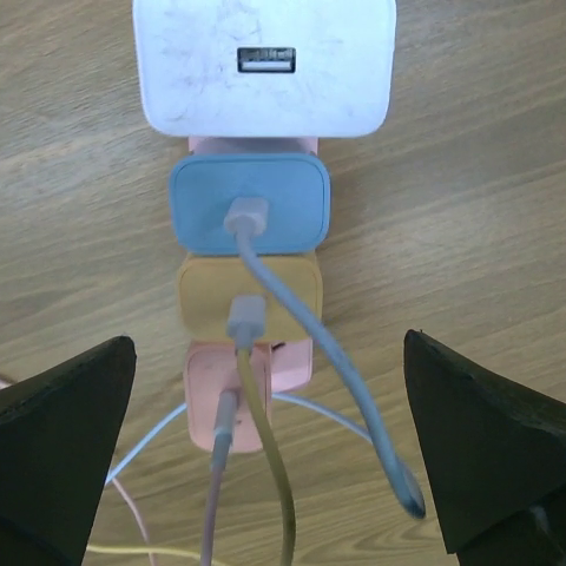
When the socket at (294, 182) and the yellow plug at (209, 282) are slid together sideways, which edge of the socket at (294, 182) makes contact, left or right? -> left
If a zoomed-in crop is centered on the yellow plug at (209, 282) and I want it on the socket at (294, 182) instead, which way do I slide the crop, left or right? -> right
